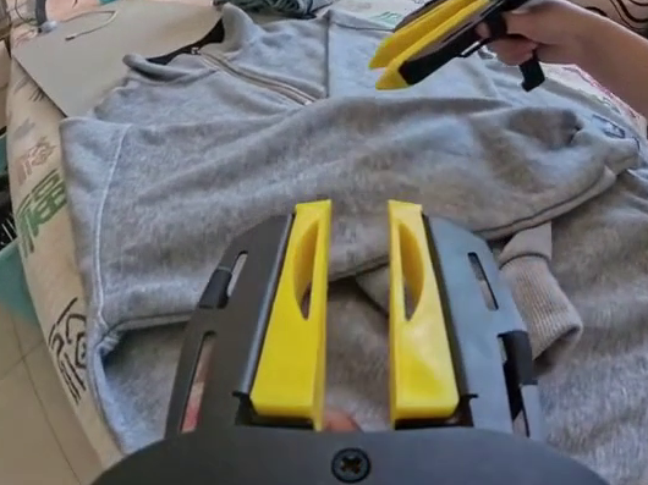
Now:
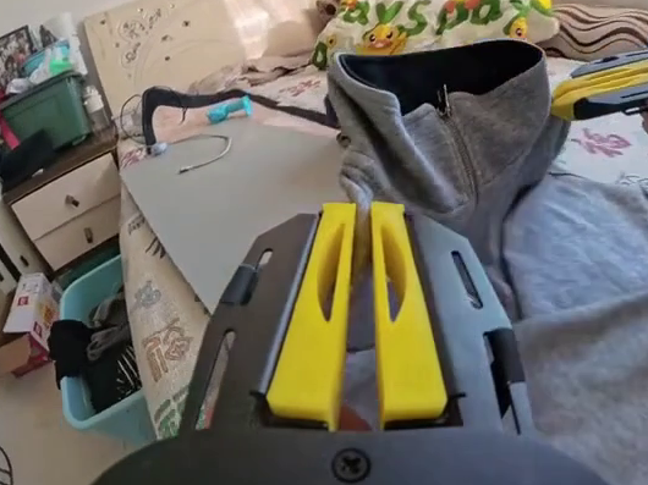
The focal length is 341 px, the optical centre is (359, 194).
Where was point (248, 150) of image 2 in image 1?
[132, 18]
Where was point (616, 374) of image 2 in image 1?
[401, 135]
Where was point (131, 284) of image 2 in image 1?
[13, 126]
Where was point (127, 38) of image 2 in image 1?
out of view
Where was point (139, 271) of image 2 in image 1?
[21, 114]
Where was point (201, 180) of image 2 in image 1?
[84, 42]
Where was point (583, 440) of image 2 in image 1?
[355, 168]
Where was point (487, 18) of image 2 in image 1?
out of view
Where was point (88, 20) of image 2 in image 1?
out of view
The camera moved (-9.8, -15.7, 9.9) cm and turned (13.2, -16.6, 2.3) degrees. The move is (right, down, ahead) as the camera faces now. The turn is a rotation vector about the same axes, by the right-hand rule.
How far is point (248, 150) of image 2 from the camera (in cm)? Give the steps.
In image 1: (132, 18)
Lens distortion: too large to triangulate
Estimated depth: about 97.5 cm
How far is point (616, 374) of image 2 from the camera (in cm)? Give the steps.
In image 1: (401, 135)
Lens distortion: too large to triangulate
Estimated depth: about 24.4 cm
